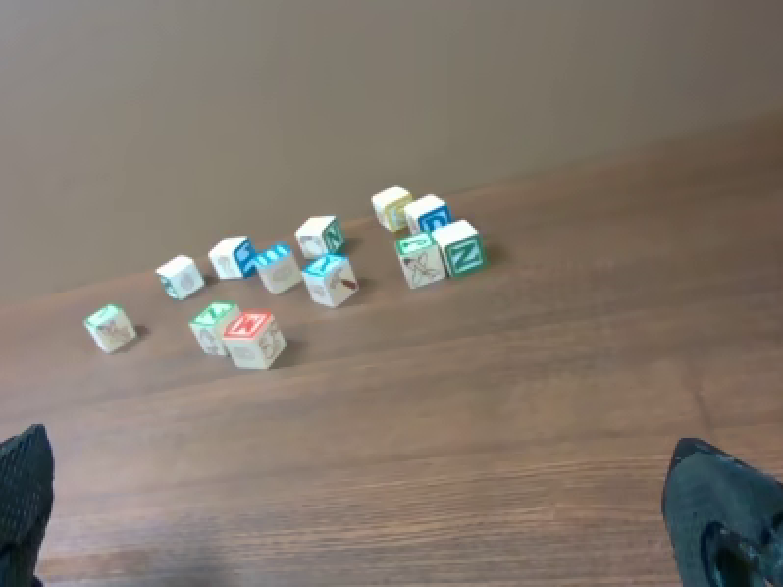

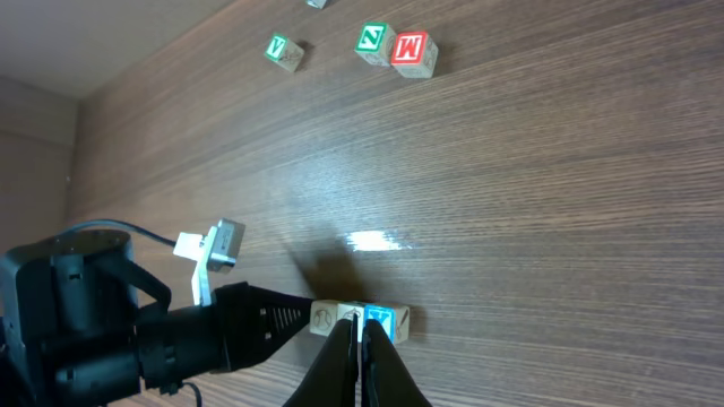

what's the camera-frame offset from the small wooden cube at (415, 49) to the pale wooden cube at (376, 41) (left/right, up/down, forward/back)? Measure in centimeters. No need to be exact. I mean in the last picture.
left 3 cm / up 2 cm / forward 3 cm
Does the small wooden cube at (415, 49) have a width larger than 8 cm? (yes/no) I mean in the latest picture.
no
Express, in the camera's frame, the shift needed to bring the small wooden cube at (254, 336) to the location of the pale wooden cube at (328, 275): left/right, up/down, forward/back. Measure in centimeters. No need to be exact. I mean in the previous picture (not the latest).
right 5 cm / up 4 cm / forward 5 cm
